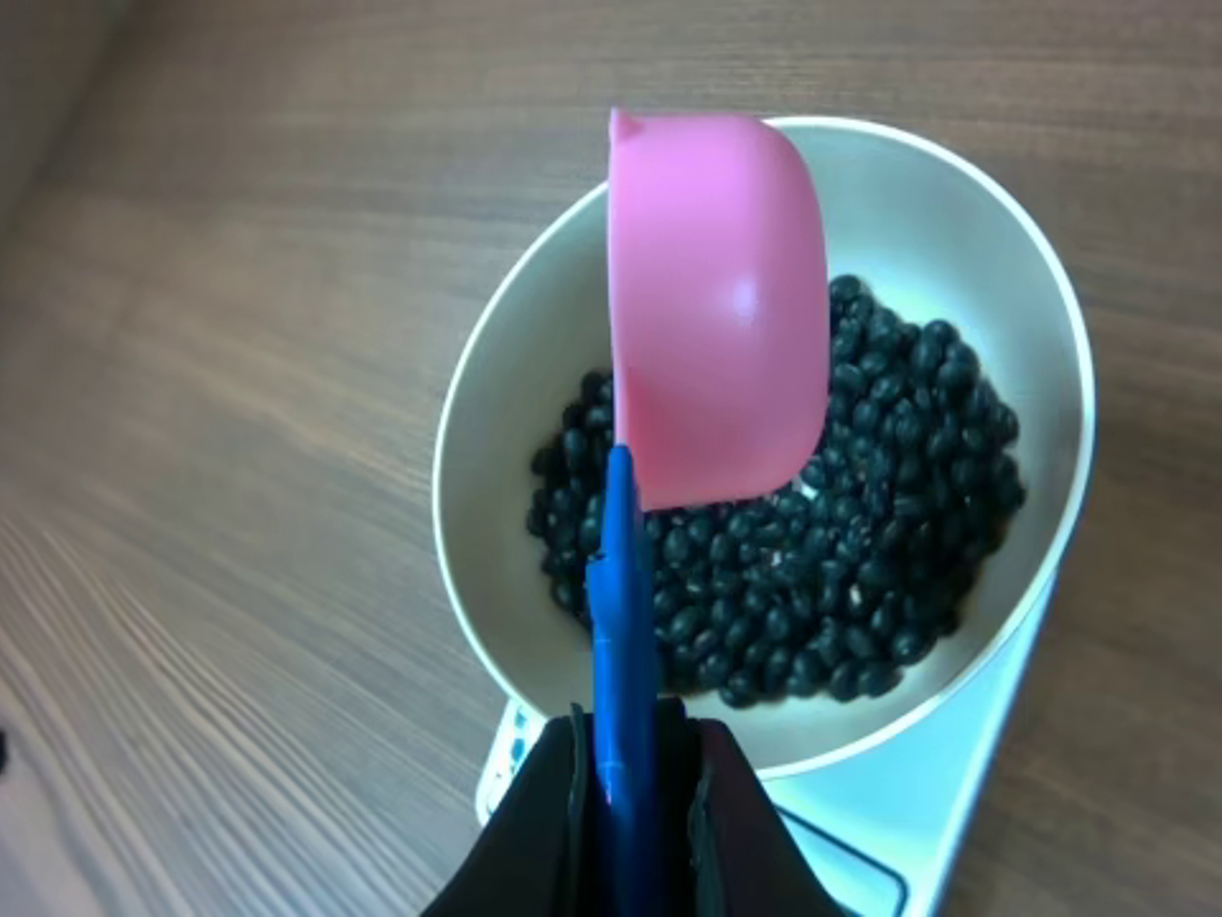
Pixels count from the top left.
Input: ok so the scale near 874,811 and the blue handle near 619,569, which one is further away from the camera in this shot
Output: It would be the scale.
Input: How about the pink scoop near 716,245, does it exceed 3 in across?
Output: no
